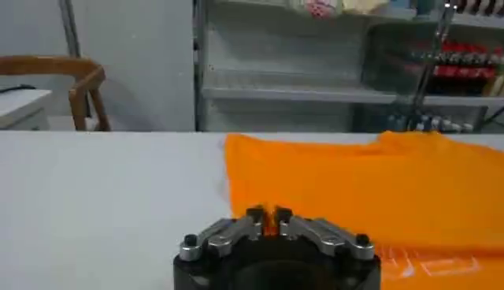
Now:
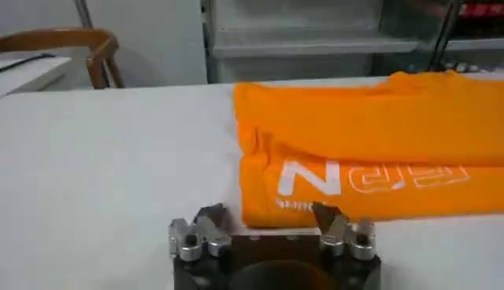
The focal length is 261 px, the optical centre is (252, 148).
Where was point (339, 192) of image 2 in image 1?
hidden
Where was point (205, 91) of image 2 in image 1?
[195, 138]
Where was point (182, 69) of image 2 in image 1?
[168, 104]
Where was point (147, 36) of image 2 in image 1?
[136, 70]
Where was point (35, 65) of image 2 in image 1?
[14, 95]
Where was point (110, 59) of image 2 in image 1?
[95, 92]
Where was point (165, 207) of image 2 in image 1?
out of view
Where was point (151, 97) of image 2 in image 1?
[136, 143]
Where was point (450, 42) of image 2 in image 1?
[426, 97]
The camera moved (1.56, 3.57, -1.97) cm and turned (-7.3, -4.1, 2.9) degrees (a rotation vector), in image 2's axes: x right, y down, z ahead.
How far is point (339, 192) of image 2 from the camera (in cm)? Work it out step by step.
In image 1: hidden, so can't triangulate
Estimated depth: about 24.9 cm
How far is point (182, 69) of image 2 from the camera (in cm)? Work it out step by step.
In image 1: (168, 104)
Lens distortion: small
Corrected for the turn = (168, 104) rotated by (7.3, 4.1, -2.9) degrees = (183, 74)
Parallax in y = 74 - 69 = 5 px, too small to triangulate
Estimated depth: about 161.8 cm
